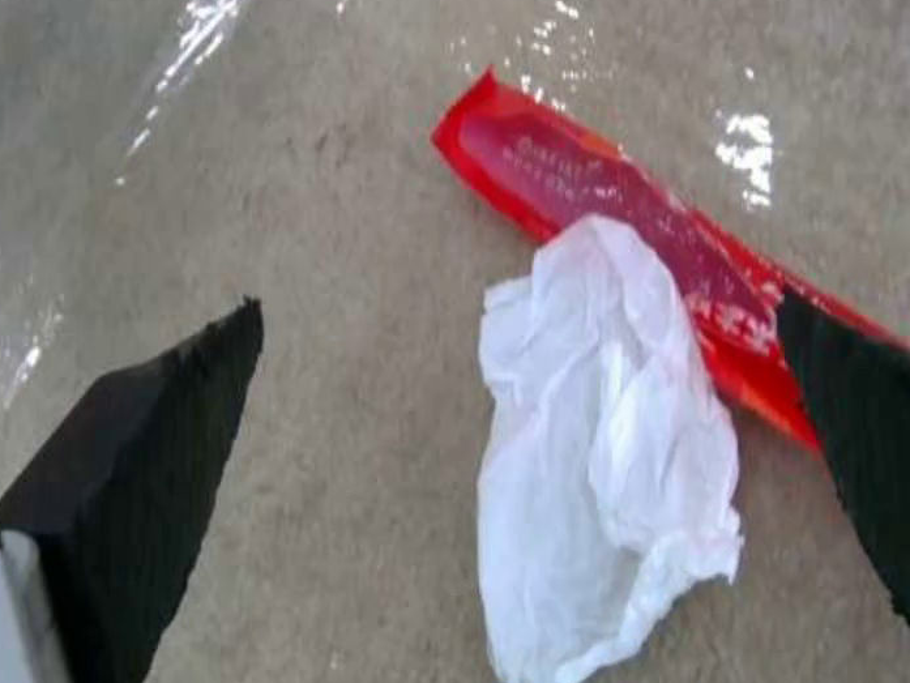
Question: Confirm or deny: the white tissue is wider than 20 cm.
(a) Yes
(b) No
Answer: b

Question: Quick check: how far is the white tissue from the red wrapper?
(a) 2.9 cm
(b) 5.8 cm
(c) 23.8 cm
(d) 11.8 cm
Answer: b

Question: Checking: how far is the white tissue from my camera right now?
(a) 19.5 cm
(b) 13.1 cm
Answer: a

